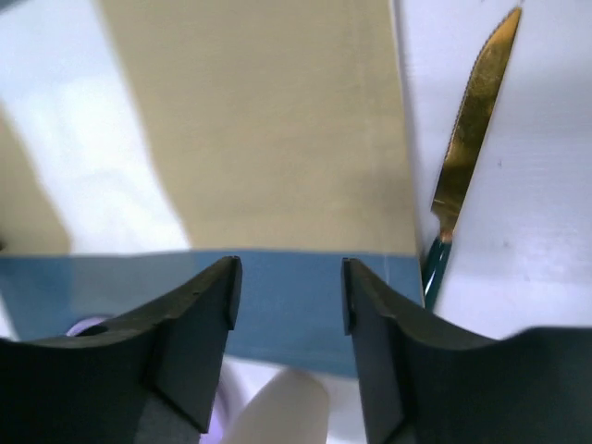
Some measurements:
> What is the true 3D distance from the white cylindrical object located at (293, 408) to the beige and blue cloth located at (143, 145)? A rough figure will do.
21cm.
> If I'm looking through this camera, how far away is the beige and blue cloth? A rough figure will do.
25cm.
